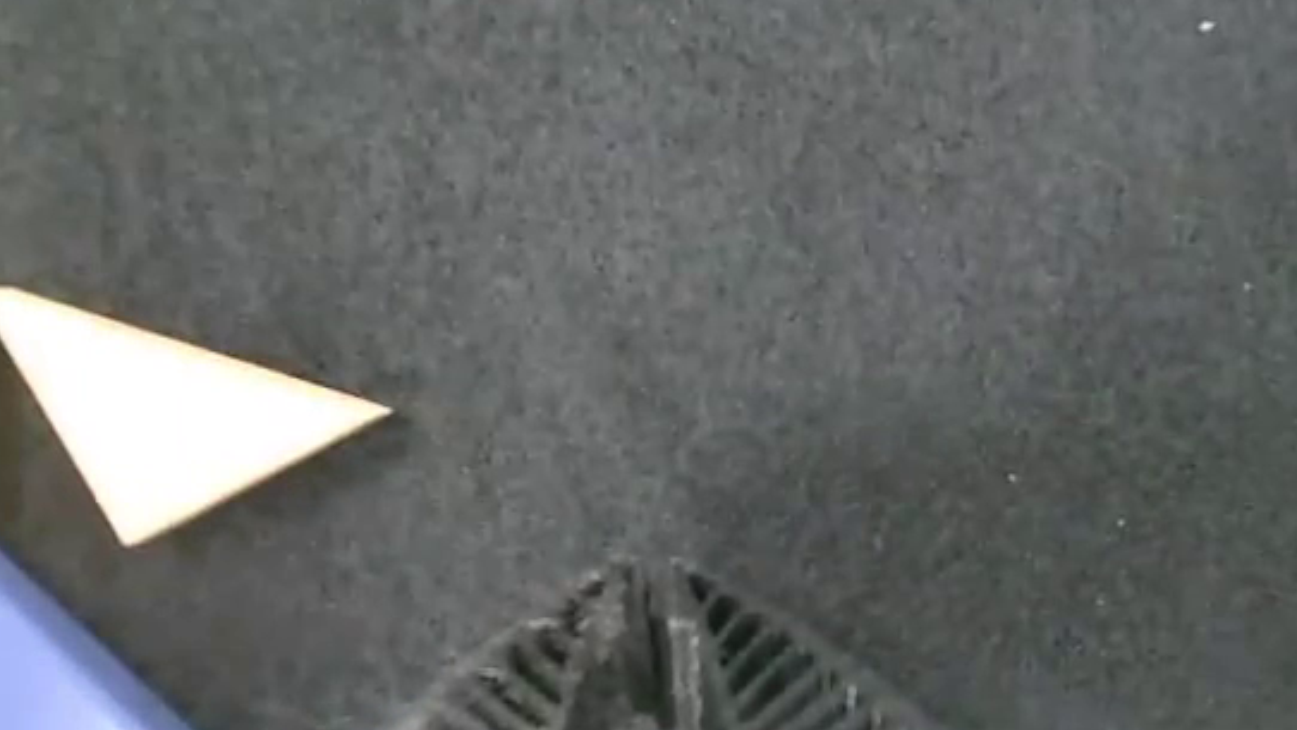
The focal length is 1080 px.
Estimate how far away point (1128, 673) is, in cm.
13.9
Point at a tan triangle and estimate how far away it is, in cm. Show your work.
Pixel: (154, 429)
Edges: (124, 545), (188, 342)
Size in the image = √((188 - 124)² + (545 - 342)²) = 213 px
True size ≈ 2.6 cm
Distance from the camera = focal length × true size / size in the image = 1080 × 2.6 / 213 = 13.2 cm
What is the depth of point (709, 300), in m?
0.136
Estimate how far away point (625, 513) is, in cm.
13.8
